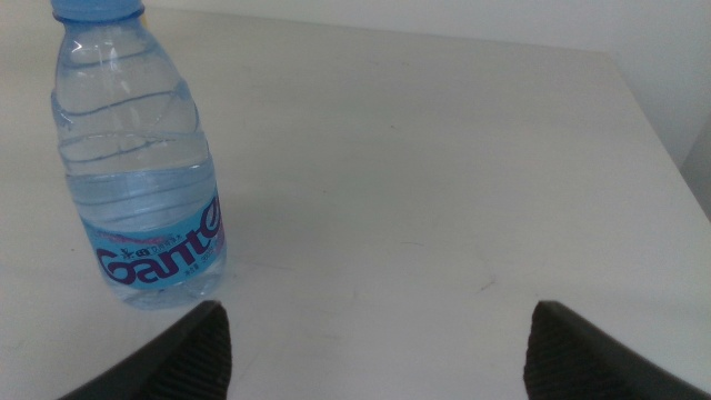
<question>Find the distance between the point at <12, 89> and the camera. Answer in a sentence.</question>
<answer>It's 436 millimetres away.</answer>
<question>Let me check the distance from the point at <471, 353> to the point at <499, 318>. Tell me briefly.</question>
<answer>Approximately 30 millimetres.</answer>
<question>How far back from the lens is the point at <67, 360>? Answer in a sentence.</question>
<answer>That's 243 millimetres.</answer>
